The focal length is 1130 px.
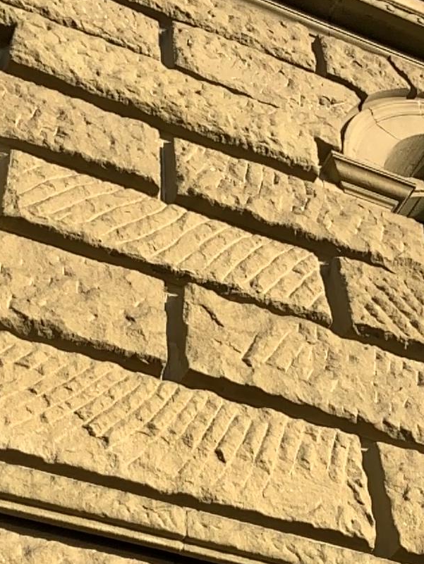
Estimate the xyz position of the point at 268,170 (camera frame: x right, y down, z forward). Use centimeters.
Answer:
(24, -47, 479)

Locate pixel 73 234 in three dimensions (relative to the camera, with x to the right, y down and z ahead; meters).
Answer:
(-0.47, -0.16, 3.83)

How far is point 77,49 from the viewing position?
190 inches

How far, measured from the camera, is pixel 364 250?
4589 millimetres

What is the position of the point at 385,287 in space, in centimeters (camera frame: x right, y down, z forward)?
(68, 2, 442)

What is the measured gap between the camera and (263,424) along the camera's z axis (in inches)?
137

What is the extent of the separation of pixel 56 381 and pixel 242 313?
33.8 inches

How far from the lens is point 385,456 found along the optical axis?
361 cm

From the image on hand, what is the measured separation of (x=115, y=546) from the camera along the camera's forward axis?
2.92 m

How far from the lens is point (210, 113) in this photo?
4951mm

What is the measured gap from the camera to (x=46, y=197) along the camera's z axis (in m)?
3.93

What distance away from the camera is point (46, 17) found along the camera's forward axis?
16.2 feet

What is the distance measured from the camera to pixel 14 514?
9.30 ft
